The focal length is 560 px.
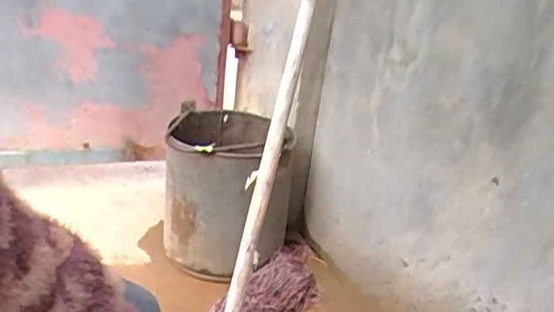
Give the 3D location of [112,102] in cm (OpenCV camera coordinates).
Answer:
(-38.1, -12.4, 130.8)

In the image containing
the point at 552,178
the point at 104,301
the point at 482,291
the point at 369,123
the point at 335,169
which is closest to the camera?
the point at 104,301

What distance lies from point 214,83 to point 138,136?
0.221 m

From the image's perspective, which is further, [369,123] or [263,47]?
[263,47]

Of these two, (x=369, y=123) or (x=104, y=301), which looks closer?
(x=104, y=301)

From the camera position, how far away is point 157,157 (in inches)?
53.60

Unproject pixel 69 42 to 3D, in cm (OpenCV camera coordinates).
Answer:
(-44.2, -24.2, 120.1)

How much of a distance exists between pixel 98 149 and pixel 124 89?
5.89 inches

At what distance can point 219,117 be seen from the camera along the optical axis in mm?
1202

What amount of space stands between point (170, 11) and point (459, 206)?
782 millimetres

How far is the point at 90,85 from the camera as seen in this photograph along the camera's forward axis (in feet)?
4.072

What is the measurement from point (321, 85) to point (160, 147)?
0.440 m

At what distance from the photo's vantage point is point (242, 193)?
1.033 metres

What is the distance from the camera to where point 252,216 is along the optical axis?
35.21 inches

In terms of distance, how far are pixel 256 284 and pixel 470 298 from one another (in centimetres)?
38.1

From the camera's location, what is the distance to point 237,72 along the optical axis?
1.393 metres

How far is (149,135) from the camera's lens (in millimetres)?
1340

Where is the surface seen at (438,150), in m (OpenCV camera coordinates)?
(0.253, -0.008, 0.881)

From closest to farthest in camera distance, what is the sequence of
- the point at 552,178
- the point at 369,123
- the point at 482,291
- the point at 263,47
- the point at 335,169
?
the point at 552,178 → the point at 482,291 → the point at 369,123 → the point at 335,169 → the point at 263,47

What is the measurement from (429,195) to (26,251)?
73.0cm

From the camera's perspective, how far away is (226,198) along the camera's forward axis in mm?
1050

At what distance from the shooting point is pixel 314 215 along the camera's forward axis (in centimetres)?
121.9

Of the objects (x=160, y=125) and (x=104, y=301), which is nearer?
(x=104, y=301)
